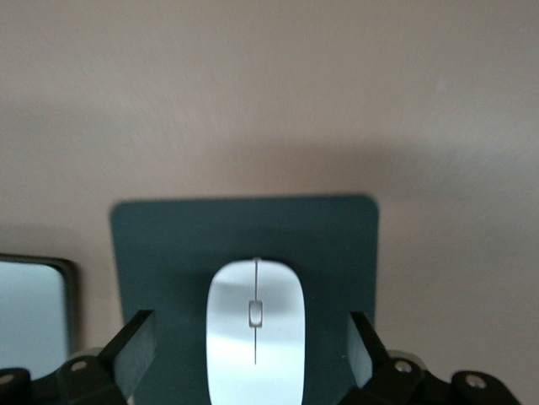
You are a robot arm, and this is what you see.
forward distance from the jaw tips along the gripper's pointing direction to the white mouse - 3.1 cm.
